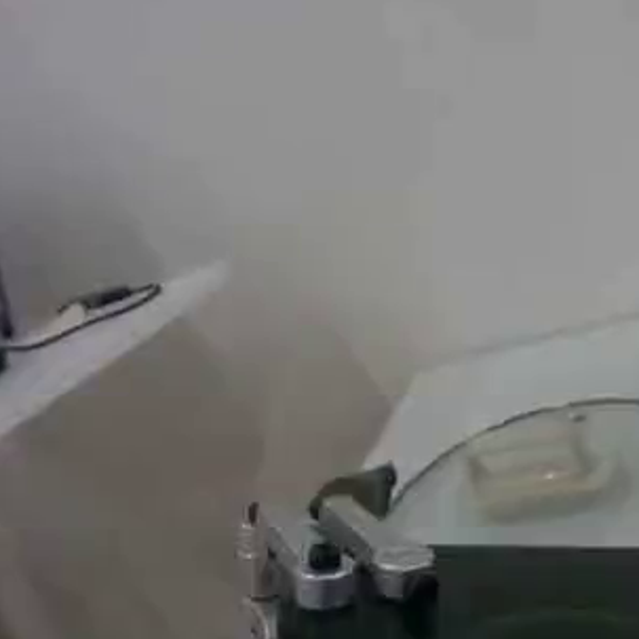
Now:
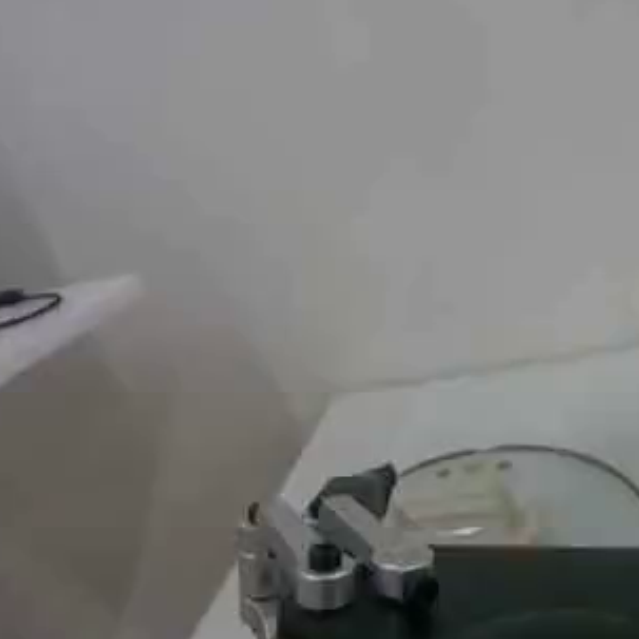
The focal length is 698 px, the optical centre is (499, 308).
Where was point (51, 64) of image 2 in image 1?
[133, 71]
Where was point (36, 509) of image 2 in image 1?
[156, 491]
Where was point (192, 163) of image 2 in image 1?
[266, 152]
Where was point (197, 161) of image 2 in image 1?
[270, 149]
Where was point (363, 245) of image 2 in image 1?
[432, 216]
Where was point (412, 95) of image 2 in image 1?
[466, 62]
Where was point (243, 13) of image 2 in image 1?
[300, 1]
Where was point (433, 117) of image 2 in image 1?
[489, 81]
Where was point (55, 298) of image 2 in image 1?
[155, 289]
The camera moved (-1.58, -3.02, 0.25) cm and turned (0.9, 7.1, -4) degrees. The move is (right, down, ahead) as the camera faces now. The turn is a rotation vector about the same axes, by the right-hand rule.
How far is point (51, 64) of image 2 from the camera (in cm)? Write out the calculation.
In image 1: (133, 71)
Lens distortion: small
Without the rotation = (133, 71) rotated by (-0.9, -7.1, 4) degrees = (36, 36)
Disparity in y = 36 - 64 = -28 px
Pixels from centre = 36 - 308 = -272 px
Depth = (focal length * move down - pixels from centre * move ahead) / disparity = (698 * (-3.02) - (-272) * 0.25) / (-28) = (-2107.96 - (-68)) / (-28) = -2039.96 / (-28) = 72.9 cm
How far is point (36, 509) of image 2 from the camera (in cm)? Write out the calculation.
In image 1: (156, 491)
Lens distortion: small
Without the rotation = (156, 491) rotated by (-0.9, -7.1, 4) degrees = (26, 487)
Disparity in y = 487 - 509 = -22 px
Pixels from centre = 487 - 308 = 179 px
Depth = (focal length * move down - pixels from centre * move ahead) / disparity = (698 * (-3.02) - 179 * 0.25) / (-22) = (-2107.96 - 44.75) / (-22) = -2152.71 / (-22) = 97.9 cm
